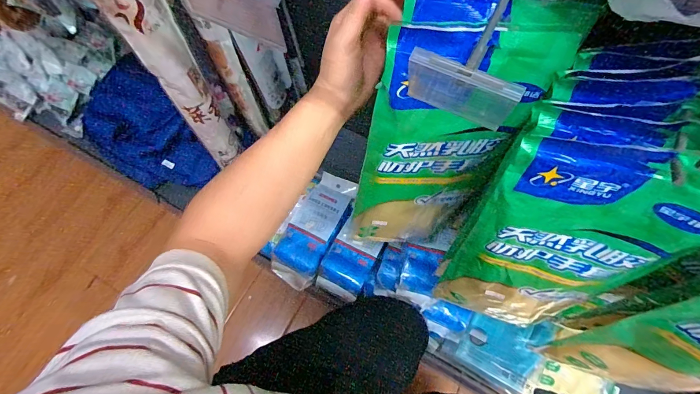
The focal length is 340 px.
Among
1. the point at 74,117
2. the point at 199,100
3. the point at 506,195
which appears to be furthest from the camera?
the point at 74,117

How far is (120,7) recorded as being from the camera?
40.3cm

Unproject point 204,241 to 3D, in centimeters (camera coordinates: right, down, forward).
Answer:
(-13.9, 4.3, 32.6)

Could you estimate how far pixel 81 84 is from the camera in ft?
2.988

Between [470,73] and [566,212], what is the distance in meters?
0.165

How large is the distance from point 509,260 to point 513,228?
0.170 feet

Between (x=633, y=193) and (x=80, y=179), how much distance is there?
1.245 m

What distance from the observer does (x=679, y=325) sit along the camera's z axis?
0.297 metres

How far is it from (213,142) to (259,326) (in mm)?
496

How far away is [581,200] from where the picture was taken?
0.855 ft

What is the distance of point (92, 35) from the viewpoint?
0.897 m

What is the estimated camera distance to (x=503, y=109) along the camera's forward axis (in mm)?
283

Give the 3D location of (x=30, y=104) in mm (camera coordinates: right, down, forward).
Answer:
(-854, -247, 913)

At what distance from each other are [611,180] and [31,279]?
4.233 ft

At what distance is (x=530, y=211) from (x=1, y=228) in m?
1.383

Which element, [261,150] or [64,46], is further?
[64,46]

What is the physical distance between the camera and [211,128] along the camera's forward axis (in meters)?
0.624

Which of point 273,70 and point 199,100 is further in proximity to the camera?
point 273,70

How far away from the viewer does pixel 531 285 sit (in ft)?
1.195

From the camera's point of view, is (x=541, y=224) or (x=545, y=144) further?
(x=541, y=224)

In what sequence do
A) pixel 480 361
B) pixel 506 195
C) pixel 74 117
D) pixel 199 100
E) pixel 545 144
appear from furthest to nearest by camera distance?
pixel 74 117 > pixel 480 361 > pixel 199 100 > pixel 506 195 > pixel 545 144

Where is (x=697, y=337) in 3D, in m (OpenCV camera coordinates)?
(0.296, 0.120, 0.291)

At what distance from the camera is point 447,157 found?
1.121ft
